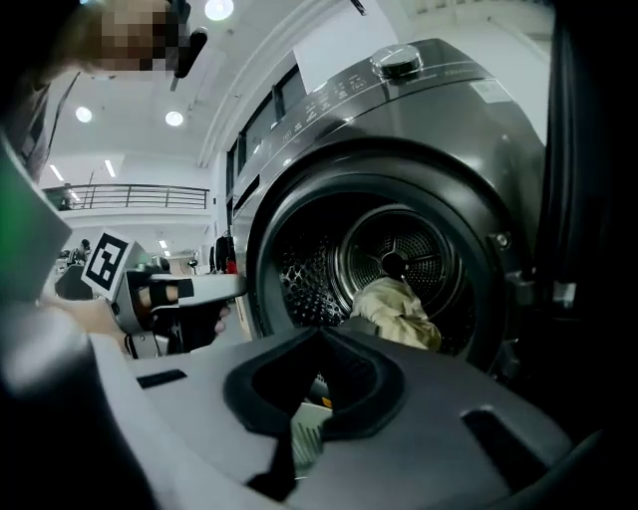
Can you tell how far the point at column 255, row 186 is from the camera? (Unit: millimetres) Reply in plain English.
300 mm, roughly.

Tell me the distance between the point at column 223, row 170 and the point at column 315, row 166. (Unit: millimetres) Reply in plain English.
Straight line: 5318 mm.

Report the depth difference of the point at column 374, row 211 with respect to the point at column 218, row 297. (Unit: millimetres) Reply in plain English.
Roughly 458 mm.

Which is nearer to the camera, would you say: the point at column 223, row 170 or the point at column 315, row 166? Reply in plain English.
The closer one is the point at column 315, row 166.

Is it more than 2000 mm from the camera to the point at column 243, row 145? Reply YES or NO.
YES.

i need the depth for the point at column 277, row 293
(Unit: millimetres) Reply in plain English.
371 mm from the camera.

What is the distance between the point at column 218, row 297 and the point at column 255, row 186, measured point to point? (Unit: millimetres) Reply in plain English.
252 mm

